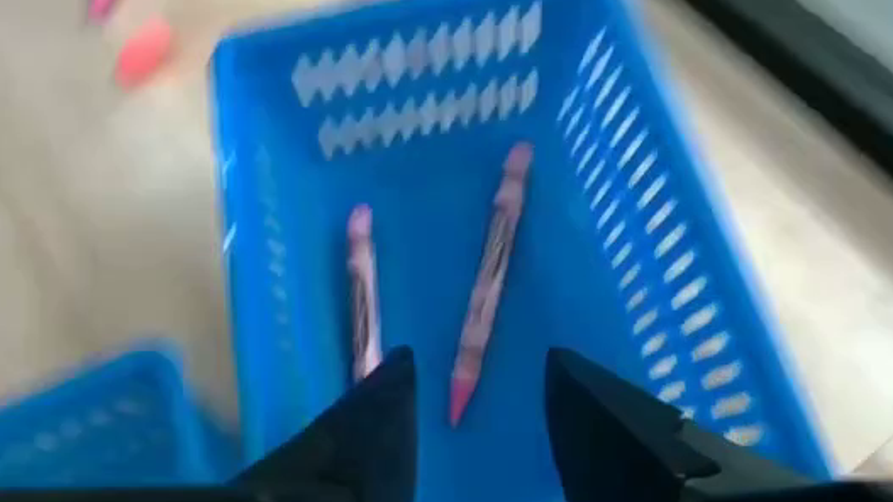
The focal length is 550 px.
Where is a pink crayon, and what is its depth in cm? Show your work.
Position in the image: (515, 172)
Opposite edges: (452, 425), (523, 143)
Size in the image = sqrt((523 - 452)**2 + (425 - 143)**2) = 291 px
True size ~ 9.8 cm
Distance from the camera = focal length * true size / size in the image = 550 * 9.8 / 291 = 18.5 cm
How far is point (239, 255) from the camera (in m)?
0.129
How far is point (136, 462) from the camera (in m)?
0.161
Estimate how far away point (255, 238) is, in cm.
13.8
